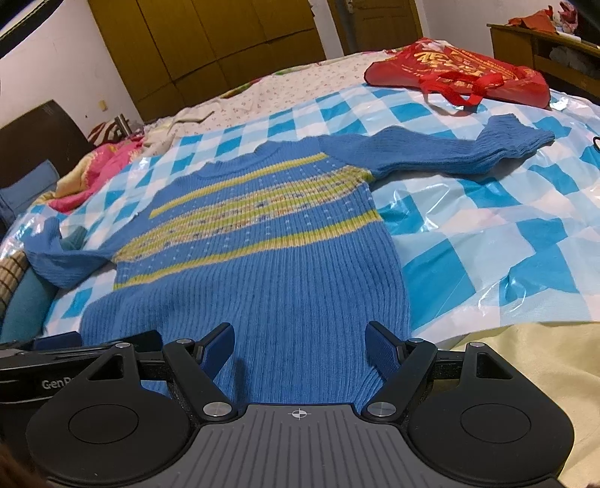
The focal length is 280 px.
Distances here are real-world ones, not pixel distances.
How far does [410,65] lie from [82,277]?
809 millimetres

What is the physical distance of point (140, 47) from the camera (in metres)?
1.550

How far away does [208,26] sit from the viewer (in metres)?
1.557

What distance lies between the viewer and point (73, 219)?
0.543 meters

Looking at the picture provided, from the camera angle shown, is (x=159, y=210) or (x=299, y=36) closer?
(x=159, y=210)

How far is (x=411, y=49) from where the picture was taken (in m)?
0.553

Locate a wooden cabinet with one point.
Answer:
[544, 48]

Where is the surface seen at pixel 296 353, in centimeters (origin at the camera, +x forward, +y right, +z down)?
(17.7, -0.3, 6.1)

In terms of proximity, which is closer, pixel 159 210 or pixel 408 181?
pixel 408 181

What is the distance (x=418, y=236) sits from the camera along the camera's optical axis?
0.203 m

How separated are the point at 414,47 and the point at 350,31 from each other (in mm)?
2289

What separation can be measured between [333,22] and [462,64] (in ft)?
7.831

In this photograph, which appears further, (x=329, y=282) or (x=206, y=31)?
(x=206, y=31)

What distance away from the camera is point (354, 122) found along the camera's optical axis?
1.374 ft

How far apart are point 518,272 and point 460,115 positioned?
0.339m

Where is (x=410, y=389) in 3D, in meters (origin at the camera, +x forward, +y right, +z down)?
(0.064, 0.029, 0.034)

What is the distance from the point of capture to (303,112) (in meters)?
0.530

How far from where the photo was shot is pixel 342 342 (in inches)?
6.86
